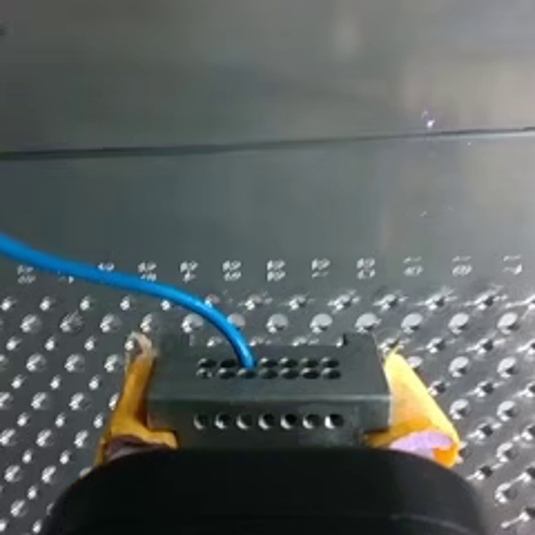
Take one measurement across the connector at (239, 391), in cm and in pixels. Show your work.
Real span ~ 4.2 cm
Edges: (148, 391), (388, 391)
Span in pixels = 388 - 148 = 240 px
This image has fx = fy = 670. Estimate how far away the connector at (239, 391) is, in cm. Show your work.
Distance from the camera = focal length * real span / span in pixels = 670 * 4.2 / 240 = 11.7 cm
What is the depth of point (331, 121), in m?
0.281
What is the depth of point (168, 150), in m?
0.295
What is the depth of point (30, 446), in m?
0.340
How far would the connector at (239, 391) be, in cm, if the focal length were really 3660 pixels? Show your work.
Distance from the camera = focal length * real span / span in pixels = 3660 * 4.2 / 240 = 64.0 cm
